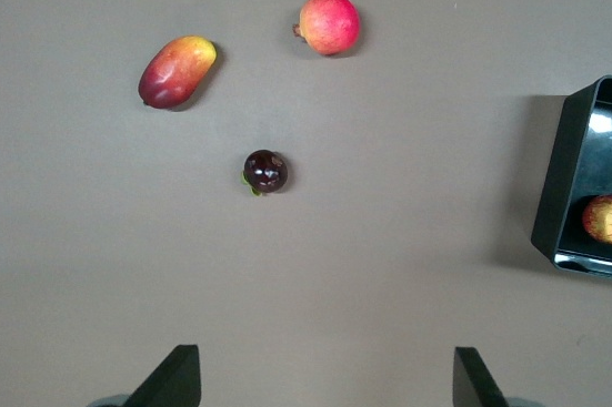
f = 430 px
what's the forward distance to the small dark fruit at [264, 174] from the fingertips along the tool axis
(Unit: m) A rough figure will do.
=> 0.43 metres
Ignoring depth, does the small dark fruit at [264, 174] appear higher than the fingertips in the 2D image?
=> Yes
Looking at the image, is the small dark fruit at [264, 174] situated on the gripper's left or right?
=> Left
